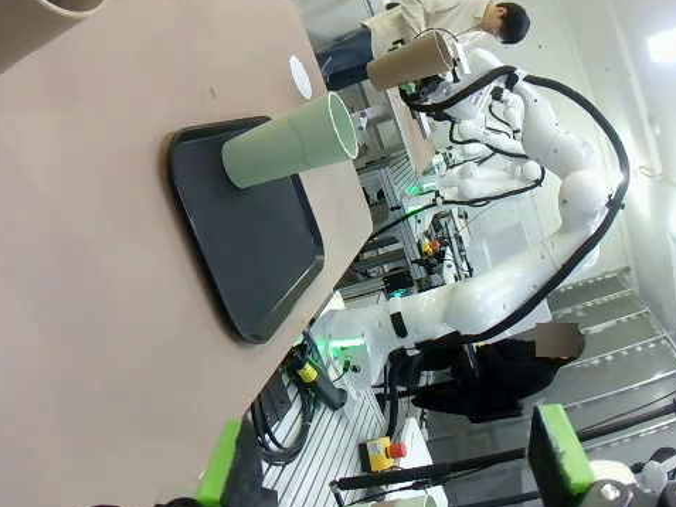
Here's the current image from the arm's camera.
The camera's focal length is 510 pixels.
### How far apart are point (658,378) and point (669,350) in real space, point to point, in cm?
~39.4 cm.

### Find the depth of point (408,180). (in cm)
~289.1 cm.

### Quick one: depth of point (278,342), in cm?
~65.4 cm.

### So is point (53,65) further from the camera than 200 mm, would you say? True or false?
True.

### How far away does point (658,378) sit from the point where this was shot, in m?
~3.593 m.

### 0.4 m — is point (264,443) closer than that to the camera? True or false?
False.

